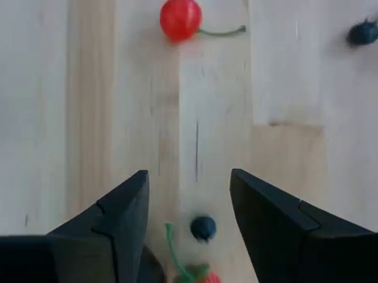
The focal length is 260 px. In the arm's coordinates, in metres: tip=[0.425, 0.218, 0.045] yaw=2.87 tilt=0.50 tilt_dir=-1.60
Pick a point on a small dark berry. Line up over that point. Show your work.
Small dark berry: at (203, 228)
Spot straight below the gripper: (199, 181)
Offset right in the picture ≈ 0.002 m
Offset up in the picture ≈ -0.027 m
Picture right, in the arm's axes = (cos(yaw), sin(yaw)) = (cos(2.87), sin(2.87)) = (-0.963, 0.268)
Picture up, in the arm's axes = (-sin(yaw), cos(yaw)) = (-0.268, -0.963)
Move = offset right · picture right + offset up · picture up = 0.002 · (-0.963, 0.268) + (-0.027) · (-0.268, -0.963) = (0.005, 0.027) m
Goal = tip + move = (0.425, 0.218) + (0.005, 0.027) = (0.430, 0.245) m
Distance to move = √(0.005² + 0.027²) = 0.027 m
Lined up before moving (within 0.02 m)? 0.027 ≥ 0.02, so no
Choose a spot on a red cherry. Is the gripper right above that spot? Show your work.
Red cherry: at (180, 18)
Spot straight below the gripper: (199, 181)
Offset right in the picture ≈ -0.008 m
Offset up in the picture ≈ 0.095 m
Picture right, in the arm's axes = (cos(yaw), sin(yaw)) = (cos(2.87), sin(2.87)) = (-0.963, 0.268)
Picture up, in the arm's axes = (-sin(yaw), cos(yaw)) = (-0.268, -0.963)
Move = offset right · picture right + offset up · picture up = -0.008 · (-0.963, 0.268) + 0.095 · (-0.268, -0.963) = (-0.018, -0.094) m
Goal = tip + move = (0.425, 0.218) + (-0.018, -0.094) = (0.407, 0.124) m
Distance to move = √((-0.018)² + (-0.094)²) = 0.096 m
Lined up (within 0.02 m)? 0.096 ≥ 0.02, so no
